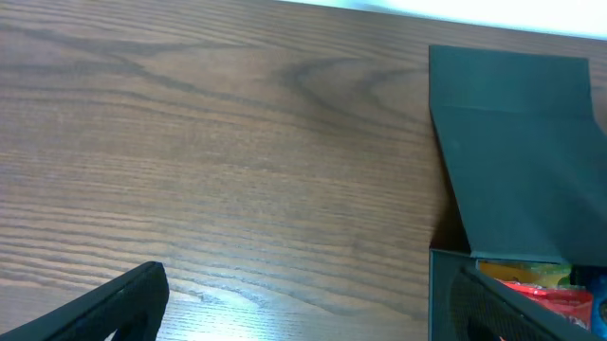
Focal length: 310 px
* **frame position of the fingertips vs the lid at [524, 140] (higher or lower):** lower
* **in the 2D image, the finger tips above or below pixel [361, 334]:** above
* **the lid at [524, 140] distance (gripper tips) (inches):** 13.8
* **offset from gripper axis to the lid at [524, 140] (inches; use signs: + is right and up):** (9.5, -1.8)
